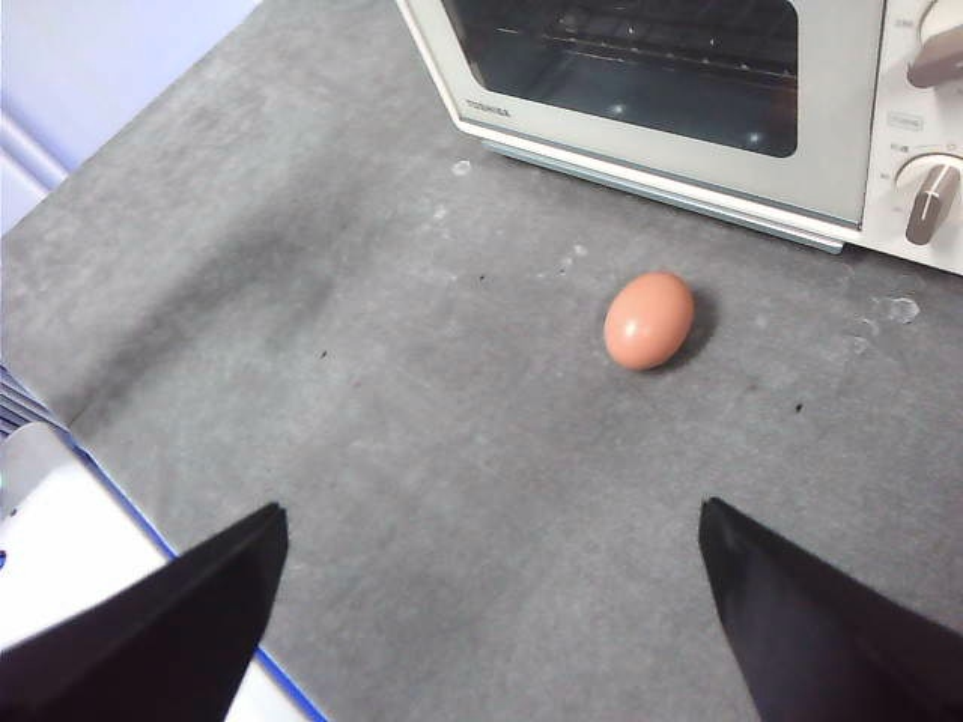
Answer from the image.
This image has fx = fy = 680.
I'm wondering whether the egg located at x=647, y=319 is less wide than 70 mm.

Yes

